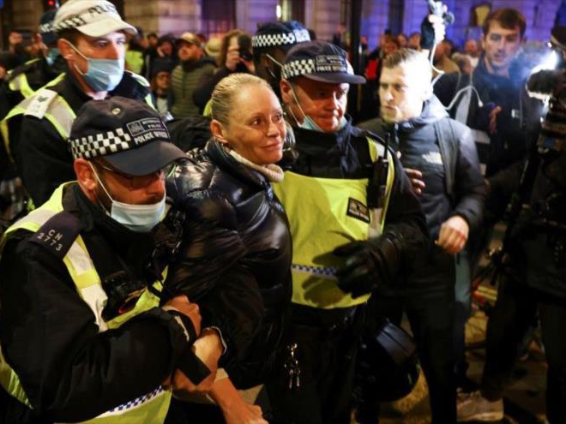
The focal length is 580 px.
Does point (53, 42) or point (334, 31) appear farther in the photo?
point (334, 31)

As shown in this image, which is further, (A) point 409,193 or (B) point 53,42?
(B) point 53,42

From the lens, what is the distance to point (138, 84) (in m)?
3.64

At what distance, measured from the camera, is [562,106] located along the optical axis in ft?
9.68

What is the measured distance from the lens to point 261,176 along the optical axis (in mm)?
2237

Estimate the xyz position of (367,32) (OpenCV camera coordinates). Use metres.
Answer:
(3.41, -7.26, 23.34)

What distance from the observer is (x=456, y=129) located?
3281 millimetres

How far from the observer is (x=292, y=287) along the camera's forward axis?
257cm

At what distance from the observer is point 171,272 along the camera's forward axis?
193 cm

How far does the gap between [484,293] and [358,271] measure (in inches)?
140

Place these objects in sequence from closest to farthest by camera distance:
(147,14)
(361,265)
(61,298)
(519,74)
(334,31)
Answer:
(61,298) < (361,265) < (519,74) < (147,14) < (334,31)

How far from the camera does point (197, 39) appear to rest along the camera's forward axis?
26.3 feet

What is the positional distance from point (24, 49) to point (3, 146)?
25.1 ft

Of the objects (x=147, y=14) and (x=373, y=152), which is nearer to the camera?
(x=373, y=152)

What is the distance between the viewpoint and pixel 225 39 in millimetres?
5285

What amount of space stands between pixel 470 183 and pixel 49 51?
11.1 ft

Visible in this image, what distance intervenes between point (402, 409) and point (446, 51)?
510 centimetres

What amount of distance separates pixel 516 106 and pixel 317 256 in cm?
255

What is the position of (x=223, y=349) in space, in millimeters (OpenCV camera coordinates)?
(-189, 440, 1855)

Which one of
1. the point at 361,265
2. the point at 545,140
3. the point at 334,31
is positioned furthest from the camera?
the point at 334,31

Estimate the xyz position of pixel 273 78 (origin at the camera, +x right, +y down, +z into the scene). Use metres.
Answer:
(-0.06, -0.88, 3.82)

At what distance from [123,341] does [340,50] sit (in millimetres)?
1773

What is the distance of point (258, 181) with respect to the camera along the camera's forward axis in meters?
2.22
